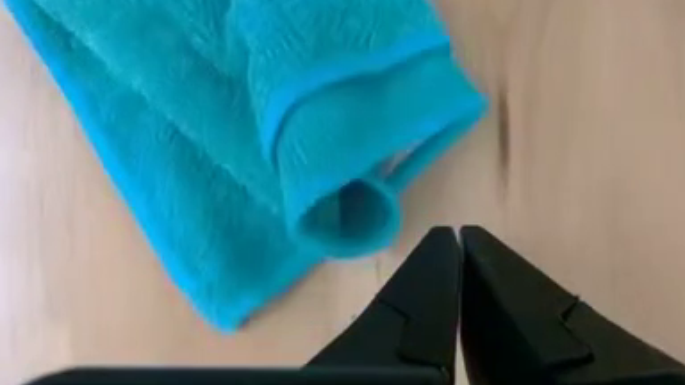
Pixel 612,150 is at a depth of 137mm.
The camera sees pixel 659,335 at a depth of 130mm.
The distance from pixel 425,227 to pixel 325,170 is 38mm.
In the real scene, pixel 628,327 and pixel 641,221 are separated by 25mm, point to point.
From pixel 596,253 to pixel 659,335 it is 23mm.
In this image, the depth of pixel 596,253 is roughly 137mm.
